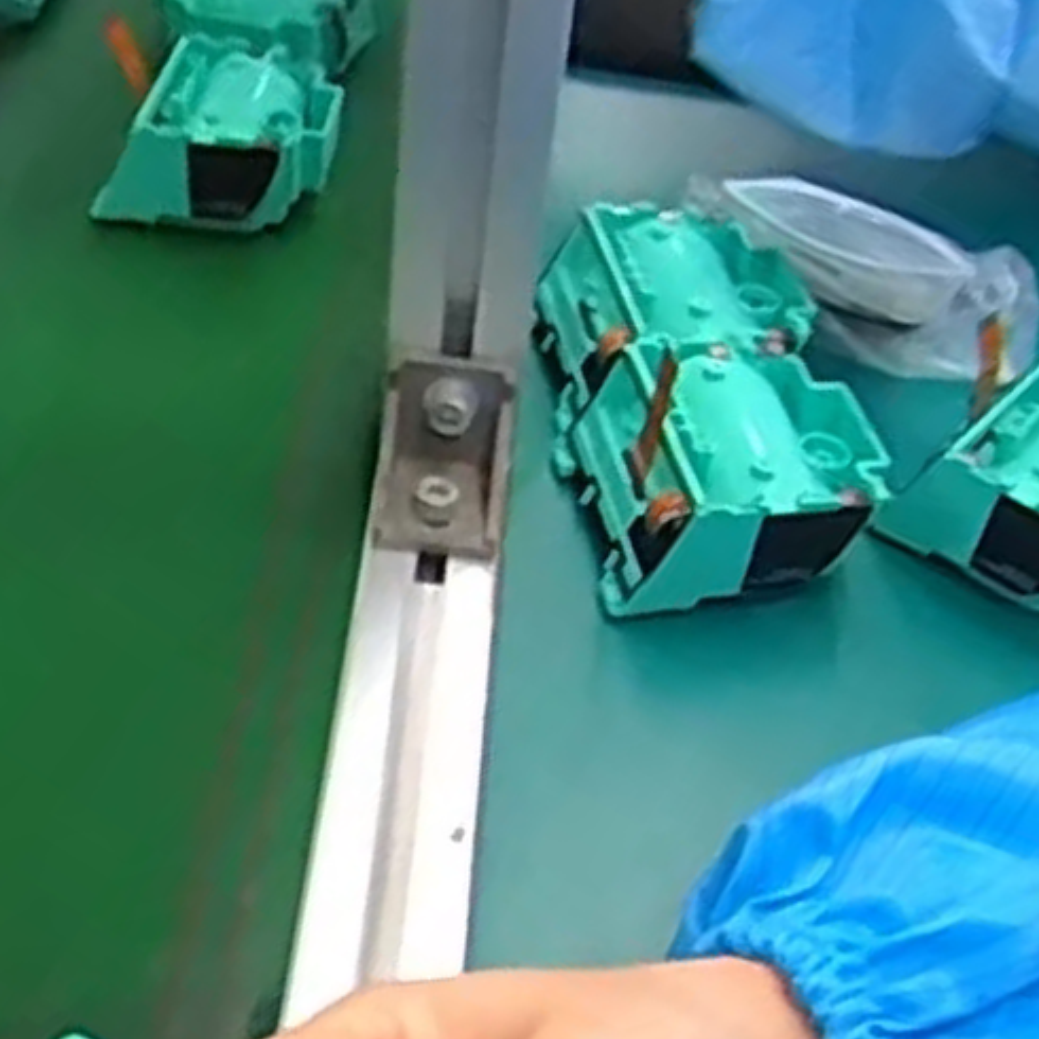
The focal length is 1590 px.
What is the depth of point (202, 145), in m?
0.539
